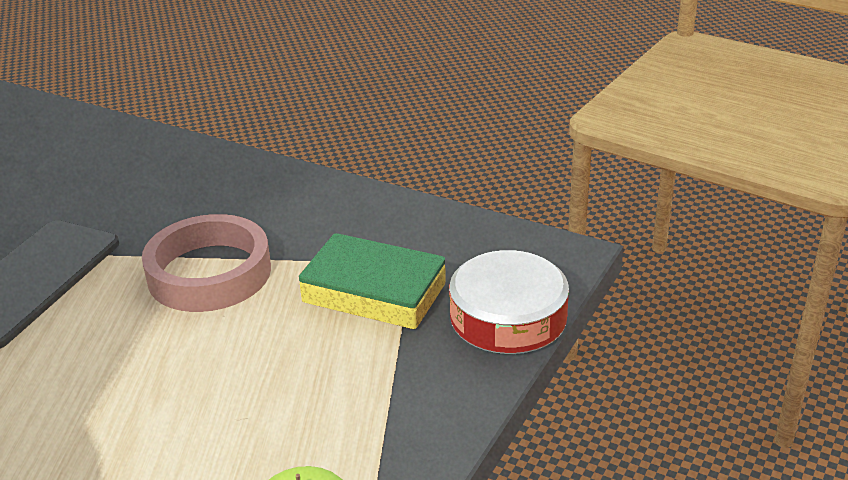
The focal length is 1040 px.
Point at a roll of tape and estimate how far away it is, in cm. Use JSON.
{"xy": [208, 288], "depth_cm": 76.7}
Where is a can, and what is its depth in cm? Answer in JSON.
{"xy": [508, 302], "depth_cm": 72.2}
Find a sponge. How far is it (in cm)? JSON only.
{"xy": [373, 280], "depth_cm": 76.1}
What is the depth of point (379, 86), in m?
2.700
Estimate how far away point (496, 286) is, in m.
0.738
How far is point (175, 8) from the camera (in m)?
3.175
